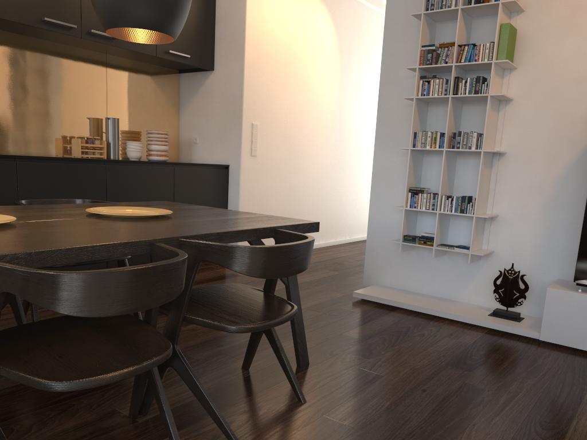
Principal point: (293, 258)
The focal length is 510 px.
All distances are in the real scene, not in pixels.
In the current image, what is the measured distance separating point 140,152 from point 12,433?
3171 millimetres

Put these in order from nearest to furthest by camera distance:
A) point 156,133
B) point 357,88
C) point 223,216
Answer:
point 223,216 < point 156,133 < point 357,88

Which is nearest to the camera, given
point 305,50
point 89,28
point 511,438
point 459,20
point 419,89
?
point 511,438

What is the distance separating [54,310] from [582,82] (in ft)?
10.0

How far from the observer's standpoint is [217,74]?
464 centimetres

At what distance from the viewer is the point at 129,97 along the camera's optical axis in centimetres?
453

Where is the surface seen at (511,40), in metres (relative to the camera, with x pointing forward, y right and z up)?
(3.02, 1.30, 1.29)

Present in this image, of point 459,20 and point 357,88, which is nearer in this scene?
point 459,20

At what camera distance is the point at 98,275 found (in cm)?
114

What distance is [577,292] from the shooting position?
2.76m

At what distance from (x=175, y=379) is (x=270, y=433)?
1.92ft

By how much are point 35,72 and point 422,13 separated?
2.87 m

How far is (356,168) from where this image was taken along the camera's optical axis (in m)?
6.22

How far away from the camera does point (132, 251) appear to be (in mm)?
1528

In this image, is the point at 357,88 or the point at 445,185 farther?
the point at 357,88

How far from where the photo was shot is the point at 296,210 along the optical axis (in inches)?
211

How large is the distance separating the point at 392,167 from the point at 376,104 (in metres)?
2.98

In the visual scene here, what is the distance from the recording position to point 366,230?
262 inches

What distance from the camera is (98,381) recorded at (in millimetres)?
1245

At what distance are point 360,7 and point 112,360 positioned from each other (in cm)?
552

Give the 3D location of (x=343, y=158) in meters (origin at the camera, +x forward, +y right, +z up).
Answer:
(5.95, 0.59, 1.17)

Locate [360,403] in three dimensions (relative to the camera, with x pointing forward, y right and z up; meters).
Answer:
(2.04, 0.27, -0.58)

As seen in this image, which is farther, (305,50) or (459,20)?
(305,50)
